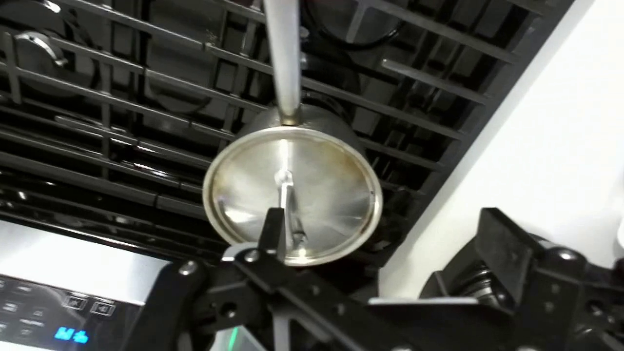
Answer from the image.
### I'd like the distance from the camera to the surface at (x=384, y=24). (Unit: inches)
Depth: 15.7 in.

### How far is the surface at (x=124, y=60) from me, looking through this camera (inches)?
Roughly 16.5 in from the viewpoint.

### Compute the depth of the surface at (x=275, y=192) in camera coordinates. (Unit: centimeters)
The camera is 37.9 cm from the surface at (x=275, y=192).

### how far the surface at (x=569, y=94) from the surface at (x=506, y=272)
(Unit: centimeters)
Roughly 41.5 cm.

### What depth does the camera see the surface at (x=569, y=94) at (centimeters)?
Estimated at 44.3 cm.

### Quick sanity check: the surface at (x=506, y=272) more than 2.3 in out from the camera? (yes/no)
yes

